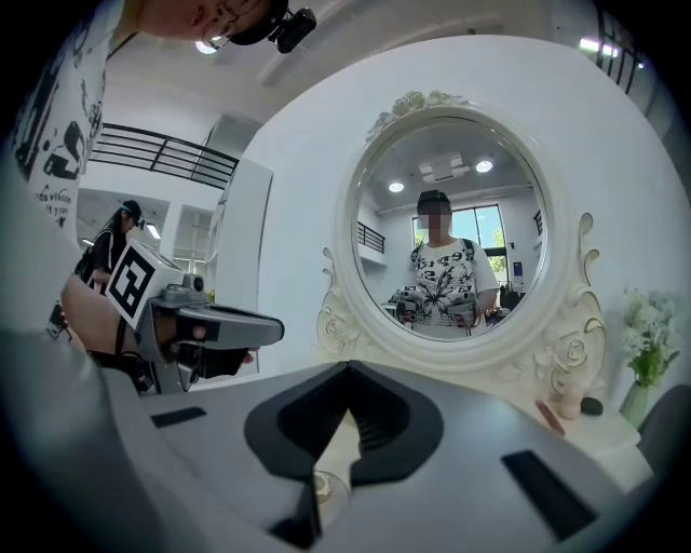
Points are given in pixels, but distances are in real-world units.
How far are the spot at pixel <311, 235> and the spot at pixel <449, 140> from each other? Roughly is fine.
Answer:
Approximately 52 centimetres.
How far are the spot at pixel <465, 339> and the spot at pixel <408, 306> from each other? Roughly is fine.
Answer:
Approximately 14 centimetres.
How far are the spot at pixel <198, 255> and the spot at pixel <283, 256> from each other? Roughly is fine.
Answer:
Approximately 282 centimetres.
camera to the spot at pixel <489, 359> distance pls
Roughly is fine.
Answer:
Approximately 20 centimetres.
Out of the spot at pixel <311, 235> and the spot at pixel <449, 140>, which one is the farther away?
Answer:
The spot at pixel <311, 235>.
